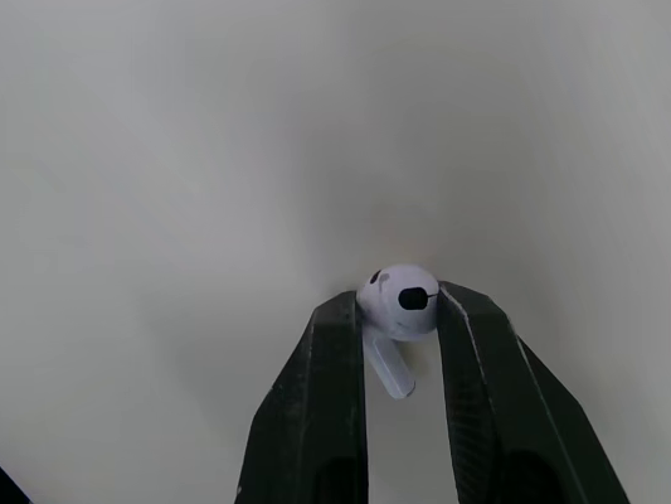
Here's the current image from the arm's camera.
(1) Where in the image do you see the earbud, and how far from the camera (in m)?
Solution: (398,301), 0.09 m
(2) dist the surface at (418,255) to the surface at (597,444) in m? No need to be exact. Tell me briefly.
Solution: approx 0.05 m
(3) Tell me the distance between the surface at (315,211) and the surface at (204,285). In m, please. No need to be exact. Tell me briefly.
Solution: Roughly 0.03 m.
